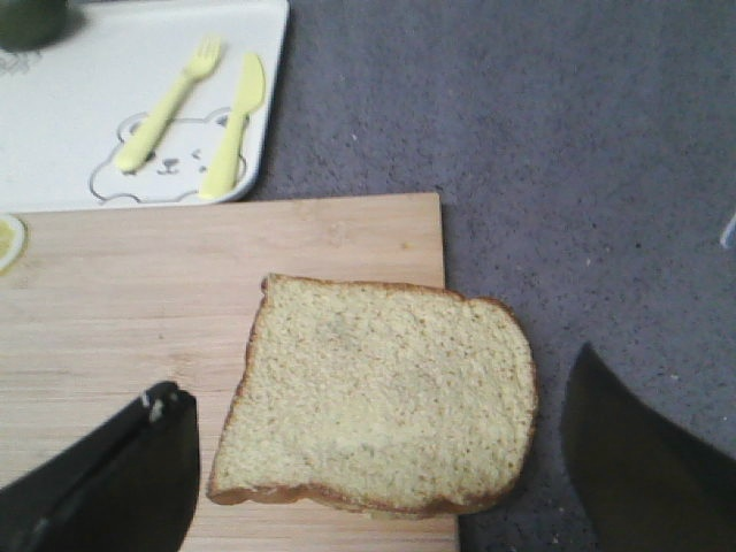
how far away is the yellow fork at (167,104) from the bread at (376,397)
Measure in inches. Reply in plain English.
It comes to 11.7 inches.
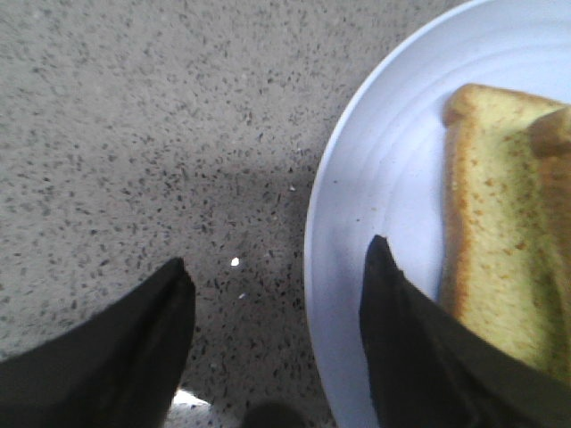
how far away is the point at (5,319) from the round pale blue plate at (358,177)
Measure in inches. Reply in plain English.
It comes to 5.7 inches.
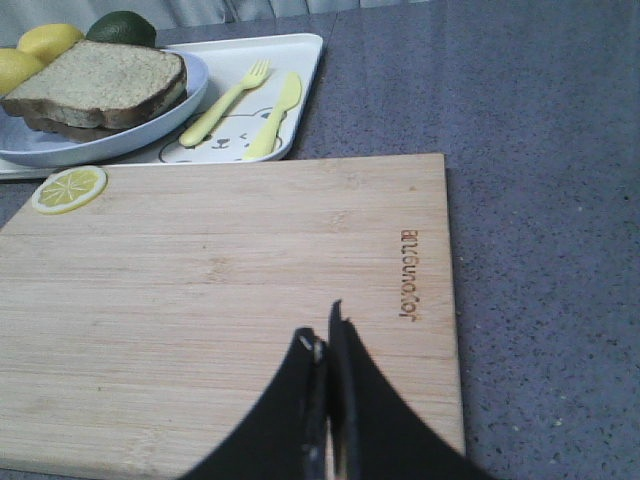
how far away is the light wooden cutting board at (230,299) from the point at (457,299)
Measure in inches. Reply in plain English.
It comes to 5.2 inches.
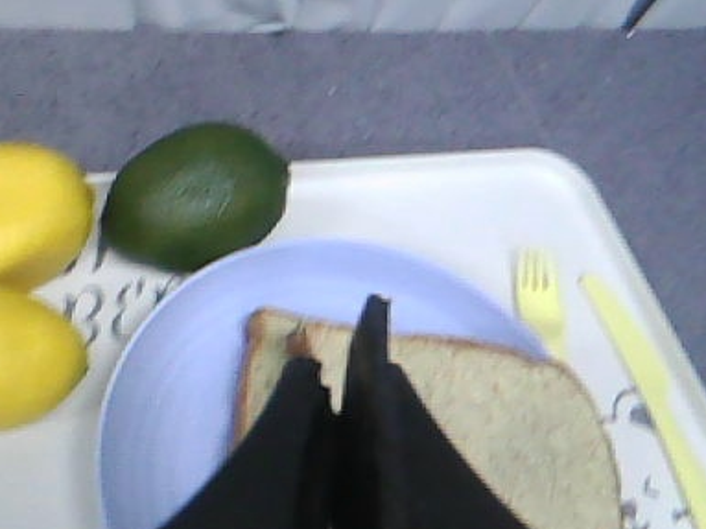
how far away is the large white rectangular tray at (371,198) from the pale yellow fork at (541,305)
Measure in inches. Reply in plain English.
It comes to 4.3 inches.
